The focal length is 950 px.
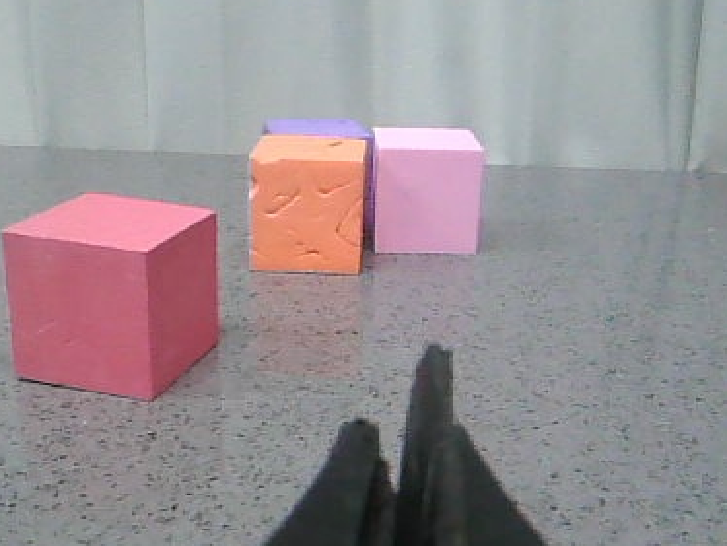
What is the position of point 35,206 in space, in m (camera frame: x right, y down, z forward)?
(-0.210, -0.043, 0.629)

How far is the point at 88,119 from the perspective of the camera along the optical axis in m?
0.790

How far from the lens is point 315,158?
1.630ft

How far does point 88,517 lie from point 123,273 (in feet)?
0.311

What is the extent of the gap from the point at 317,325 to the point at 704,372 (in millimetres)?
174

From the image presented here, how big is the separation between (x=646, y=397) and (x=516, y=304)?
11.0 centimetres

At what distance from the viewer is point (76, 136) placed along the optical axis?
79.6cm

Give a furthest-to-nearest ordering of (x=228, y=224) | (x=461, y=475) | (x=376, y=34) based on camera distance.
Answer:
(x=376, y=34)
(x=228, y=224)
(x=461, y=475)

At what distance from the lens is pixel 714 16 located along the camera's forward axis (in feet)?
2.383

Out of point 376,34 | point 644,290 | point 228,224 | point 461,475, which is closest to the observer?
point 461,475

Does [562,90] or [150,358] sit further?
[562,90]

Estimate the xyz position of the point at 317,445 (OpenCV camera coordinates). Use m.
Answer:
(-0.016, 0.061, 0.339)

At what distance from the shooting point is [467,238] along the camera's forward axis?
1.799 ft

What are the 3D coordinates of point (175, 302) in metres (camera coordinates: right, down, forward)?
(-0.073, 0.011, 0.379)

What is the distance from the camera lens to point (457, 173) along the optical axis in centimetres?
53.4

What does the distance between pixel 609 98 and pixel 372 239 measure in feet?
0.987

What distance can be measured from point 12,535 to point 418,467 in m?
0.217

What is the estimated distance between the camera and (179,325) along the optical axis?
0.383 meters

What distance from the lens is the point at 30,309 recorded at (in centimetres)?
37.4

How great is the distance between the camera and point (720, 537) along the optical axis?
11.43 inches

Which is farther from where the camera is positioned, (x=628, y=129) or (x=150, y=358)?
(x=628, y=129)

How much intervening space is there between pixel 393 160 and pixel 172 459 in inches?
9.89
